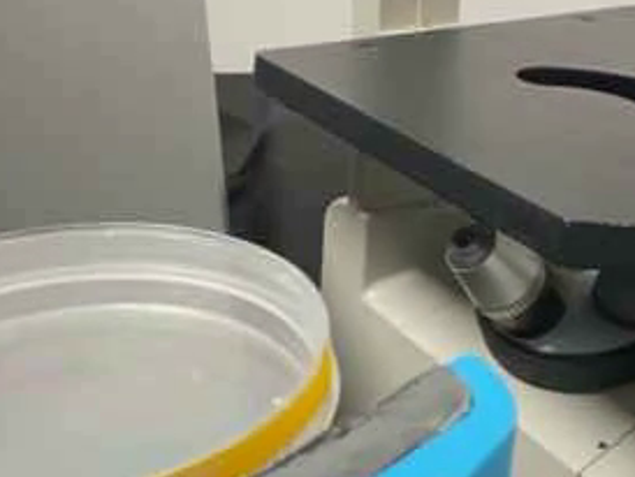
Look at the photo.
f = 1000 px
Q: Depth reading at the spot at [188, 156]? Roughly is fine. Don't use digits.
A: thirty-two centimetres
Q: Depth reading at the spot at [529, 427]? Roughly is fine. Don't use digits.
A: twenty-nine centimetres
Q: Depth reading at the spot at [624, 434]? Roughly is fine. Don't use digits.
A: twenty-eight centimetres
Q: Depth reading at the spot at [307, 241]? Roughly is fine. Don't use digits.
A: fifty-three centimetres
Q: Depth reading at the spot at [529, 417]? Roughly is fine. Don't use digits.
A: thirty centimetres
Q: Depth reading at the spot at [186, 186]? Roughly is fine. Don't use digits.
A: thirty centimetres
